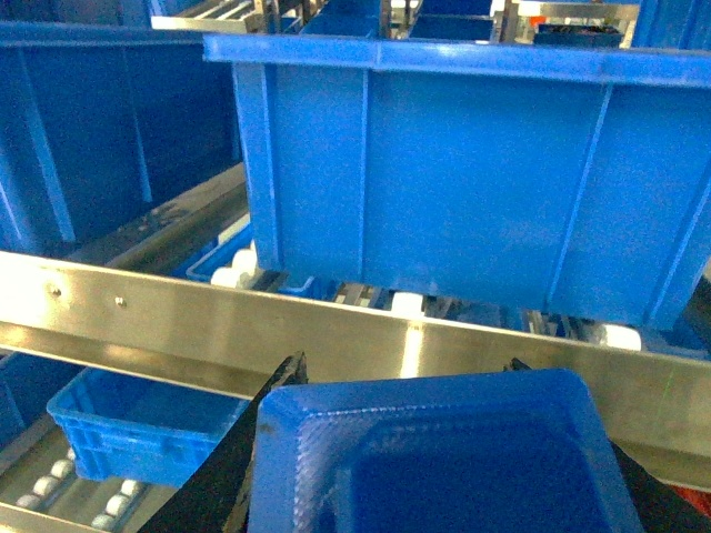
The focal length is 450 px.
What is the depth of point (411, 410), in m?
0.063
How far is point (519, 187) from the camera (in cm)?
28.1
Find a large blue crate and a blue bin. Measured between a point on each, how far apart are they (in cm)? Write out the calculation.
Large blue crate: pixel (512, 177), depth: about 27.8 cm
Blue bin: pixel (494, 452), depth: about 6.1 cm
Difference across the image: about 11.4 cm
Depth difference = 27.8 - 6.1 = 21.7 cm
Total distance = sqrt(difference across the image^2 + depth difference^2) = sqrt(11.4^2 + 21.7^2) = 24.5 cm
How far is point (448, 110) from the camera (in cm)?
26.8
